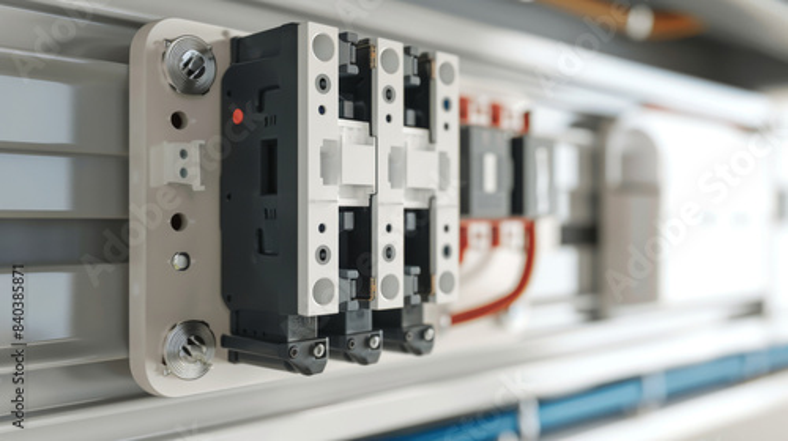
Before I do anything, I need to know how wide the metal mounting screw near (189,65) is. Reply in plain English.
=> A gripper closing on the metal mounting screw near (189,65) needs an opening of about 0.018 m.
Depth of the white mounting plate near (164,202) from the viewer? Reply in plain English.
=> Looking through the camera, the white mounting plate near (164,202) is about 0.339 m away.
